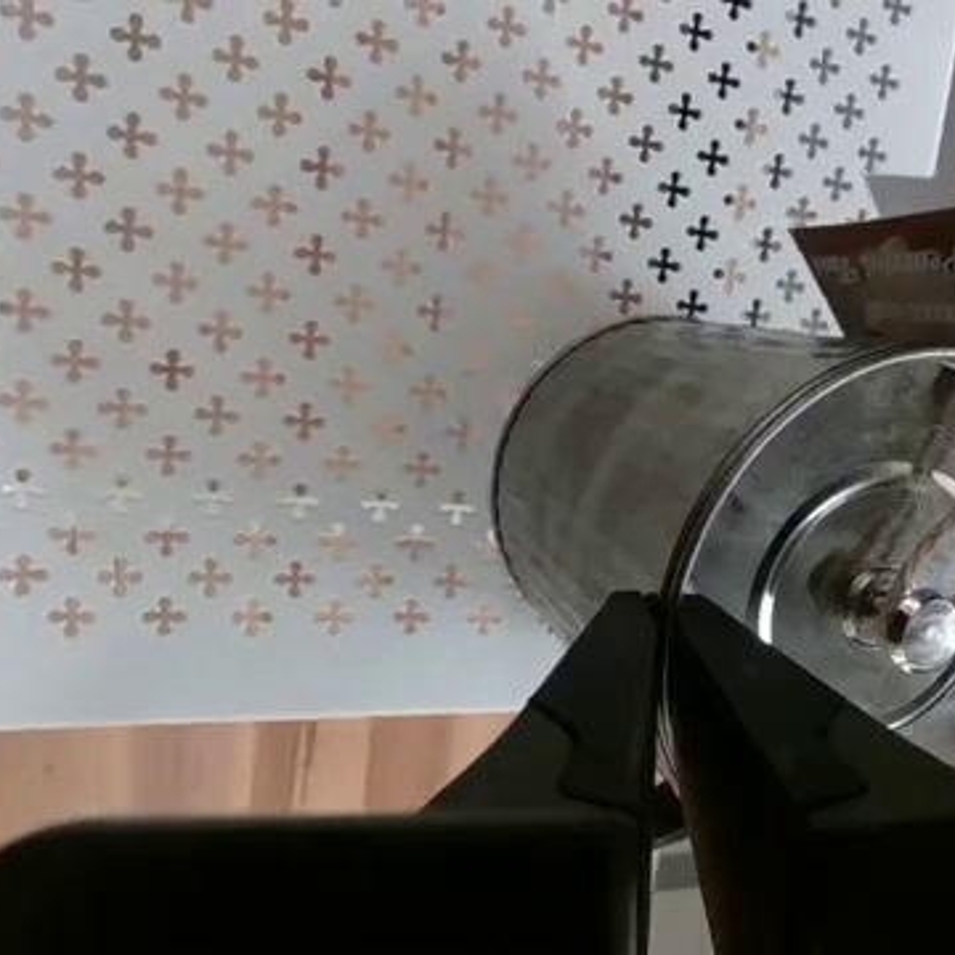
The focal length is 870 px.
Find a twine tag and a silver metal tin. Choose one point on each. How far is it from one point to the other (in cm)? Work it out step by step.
Twine tag: at (929, 274), depth ≈ 12.2 cm
Silver metal tin: at (712, 449), depth ≈ 12.0 cm
Gap across the image ≈ 4.0 cm
Depth gap = 12.2 - 12.0 = 0.2 cm
Straight-line distance = sqrt(gap across the image^2 + depth gap^2) = sqrt(4.0^2 + 0.2^2) = 4.0 cm
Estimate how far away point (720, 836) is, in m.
0.078
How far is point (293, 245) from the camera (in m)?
0.157
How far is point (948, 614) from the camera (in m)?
0.123
